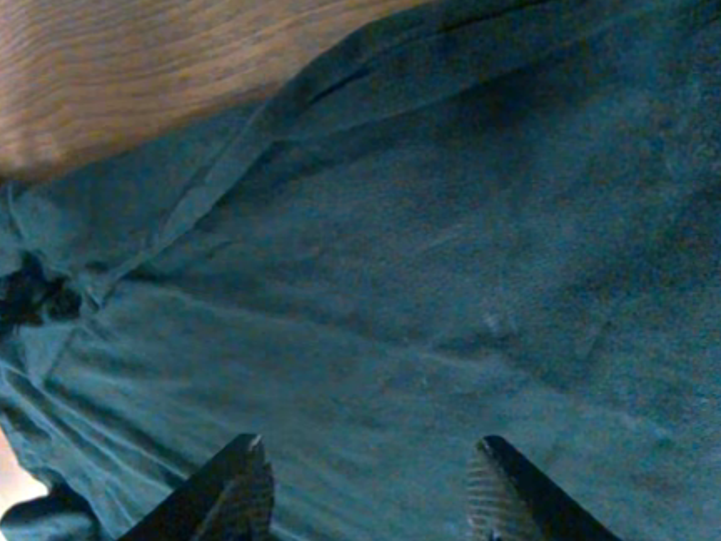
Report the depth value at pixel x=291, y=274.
I'd estimate 209 millimeters.

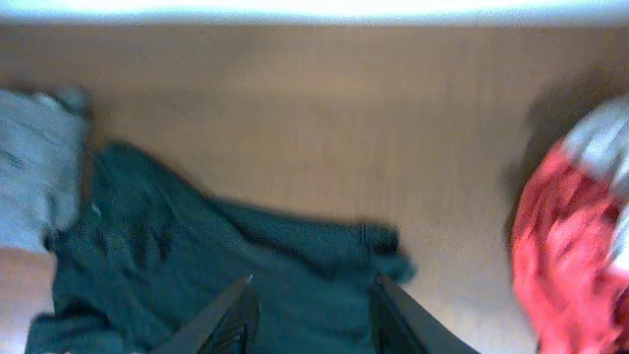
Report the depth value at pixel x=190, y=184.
I'd estimate 498 millimeters.

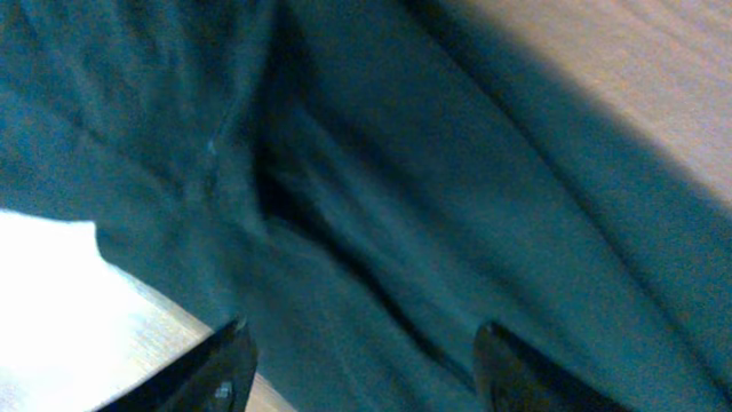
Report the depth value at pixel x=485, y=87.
I'd estimate 142 millimeters.

